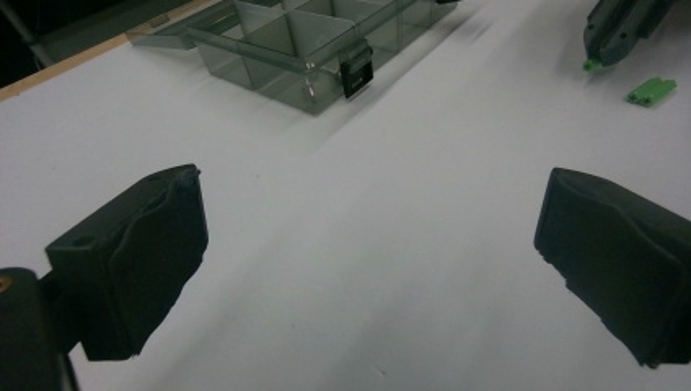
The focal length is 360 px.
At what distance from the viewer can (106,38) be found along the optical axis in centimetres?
146.0

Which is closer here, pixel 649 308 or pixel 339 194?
pixel 649 308

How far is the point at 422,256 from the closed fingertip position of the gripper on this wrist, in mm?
53

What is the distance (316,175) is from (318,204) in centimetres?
2.2

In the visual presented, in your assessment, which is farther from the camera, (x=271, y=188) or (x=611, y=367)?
(x=271, y=188)

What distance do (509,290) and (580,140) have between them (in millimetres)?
103

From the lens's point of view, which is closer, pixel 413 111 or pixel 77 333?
pixel 77 333

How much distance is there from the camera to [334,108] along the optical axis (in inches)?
9.37

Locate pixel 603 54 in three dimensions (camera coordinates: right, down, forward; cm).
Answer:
(15.0, -8.2, 20.4)

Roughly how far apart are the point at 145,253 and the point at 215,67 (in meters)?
0.248

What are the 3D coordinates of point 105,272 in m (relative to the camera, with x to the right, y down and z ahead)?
(-0.041, 0.013, 0.060)

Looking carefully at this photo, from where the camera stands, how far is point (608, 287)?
0.225ft

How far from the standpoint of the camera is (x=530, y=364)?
11.9 cm

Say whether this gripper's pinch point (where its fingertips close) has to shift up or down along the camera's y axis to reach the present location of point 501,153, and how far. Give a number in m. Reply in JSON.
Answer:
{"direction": "up", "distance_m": 0.024}

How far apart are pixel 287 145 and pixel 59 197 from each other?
14.2 cm

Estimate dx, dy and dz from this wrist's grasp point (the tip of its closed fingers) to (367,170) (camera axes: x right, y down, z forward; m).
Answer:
(0.002, -0.016, 0.082)

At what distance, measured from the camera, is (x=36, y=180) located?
0.750 ft

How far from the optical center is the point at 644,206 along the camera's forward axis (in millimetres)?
67

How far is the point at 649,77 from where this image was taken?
215 mm

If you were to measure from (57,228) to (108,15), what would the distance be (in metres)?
1.672

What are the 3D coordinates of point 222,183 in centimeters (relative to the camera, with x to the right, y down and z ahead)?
(-7.0, -0.7, 20.2)

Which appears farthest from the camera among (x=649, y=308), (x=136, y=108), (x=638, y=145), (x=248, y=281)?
(x=136, y=108)

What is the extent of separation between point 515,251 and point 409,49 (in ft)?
0.633

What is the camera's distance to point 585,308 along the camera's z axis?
12.9cm

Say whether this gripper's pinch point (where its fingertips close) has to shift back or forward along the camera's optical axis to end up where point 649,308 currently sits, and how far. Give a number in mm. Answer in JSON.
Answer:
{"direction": "back", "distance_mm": 51}

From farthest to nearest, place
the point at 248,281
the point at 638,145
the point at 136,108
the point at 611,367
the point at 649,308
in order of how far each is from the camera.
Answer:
the point at 136,108 > the point at 638,145 > the point at 248,281 > the point at 611,367 > the point at 649,308

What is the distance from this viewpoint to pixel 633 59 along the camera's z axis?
0.229 metres
